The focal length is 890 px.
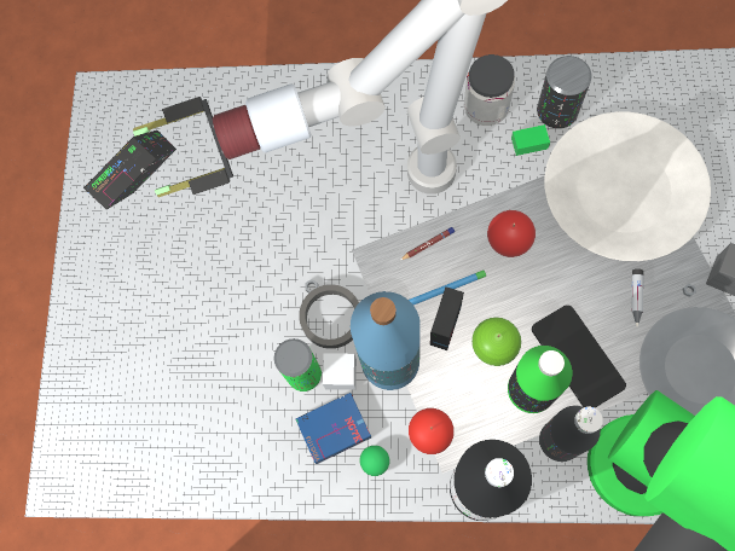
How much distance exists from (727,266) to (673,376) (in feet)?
0.57

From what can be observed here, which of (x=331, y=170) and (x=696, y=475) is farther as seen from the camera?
(x=331, y=170)

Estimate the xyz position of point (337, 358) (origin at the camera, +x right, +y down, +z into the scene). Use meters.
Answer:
(-0.044, 0.121, 1.307)

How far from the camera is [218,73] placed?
59.19 inches

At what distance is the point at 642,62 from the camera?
57.74 inches

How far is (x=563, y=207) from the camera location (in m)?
1.39

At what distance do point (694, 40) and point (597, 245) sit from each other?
1.21 meters

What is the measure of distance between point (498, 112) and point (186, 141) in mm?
512

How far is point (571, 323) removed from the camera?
4.403 ft

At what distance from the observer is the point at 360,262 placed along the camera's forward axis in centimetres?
139.4

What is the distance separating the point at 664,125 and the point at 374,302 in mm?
636

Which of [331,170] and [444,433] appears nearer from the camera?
[444,433]

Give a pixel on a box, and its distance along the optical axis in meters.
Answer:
(446, 318), 1.269 meters

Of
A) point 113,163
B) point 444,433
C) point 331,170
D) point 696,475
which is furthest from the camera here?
point 331,170

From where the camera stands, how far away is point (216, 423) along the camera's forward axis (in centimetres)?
133.4

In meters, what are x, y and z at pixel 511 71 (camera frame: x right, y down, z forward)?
(0.219, -0.309, 1.352)

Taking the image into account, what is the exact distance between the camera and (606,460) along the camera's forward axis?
1.26 metres

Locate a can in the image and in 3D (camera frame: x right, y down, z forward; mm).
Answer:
(297, 365), at (-95, 122, 1217)

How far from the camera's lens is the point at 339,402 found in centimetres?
130.7
